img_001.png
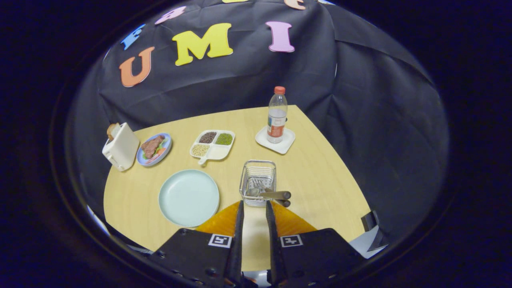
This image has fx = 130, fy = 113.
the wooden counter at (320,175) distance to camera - 35.6 centimetres
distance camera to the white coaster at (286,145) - 46.8 centimetres
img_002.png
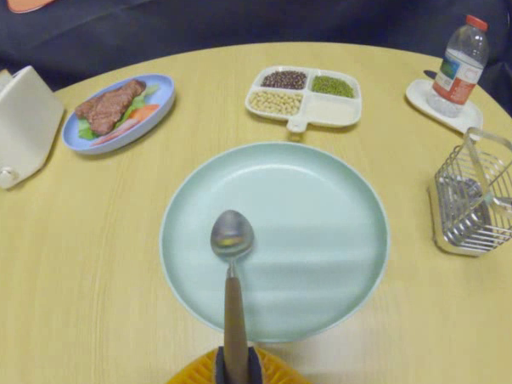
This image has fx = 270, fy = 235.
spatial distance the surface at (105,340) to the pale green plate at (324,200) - 27.3 centimetres
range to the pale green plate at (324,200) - 26.8 centimetres
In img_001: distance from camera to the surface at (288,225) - 8.3 centimetres
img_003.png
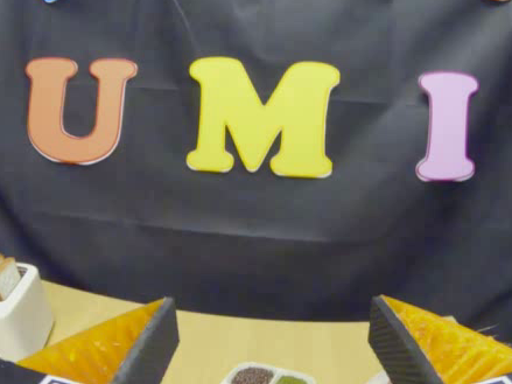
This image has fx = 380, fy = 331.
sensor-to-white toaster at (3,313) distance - 46.7 centimetres
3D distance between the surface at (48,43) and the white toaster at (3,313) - 74.7 centimetres
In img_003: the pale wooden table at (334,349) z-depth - 73.2 centimetres
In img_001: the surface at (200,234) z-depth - 6.0 centimetres
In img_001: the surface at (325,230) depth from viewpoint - 6.3 centimetres
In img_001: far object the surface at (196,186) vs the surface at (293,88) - the surface at (293,88)
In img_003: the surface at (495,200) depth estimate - 84.4 centimetres
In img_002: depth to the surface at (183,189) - 26.2 centimetres
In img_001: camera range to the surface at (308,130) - 54.9 centimetres
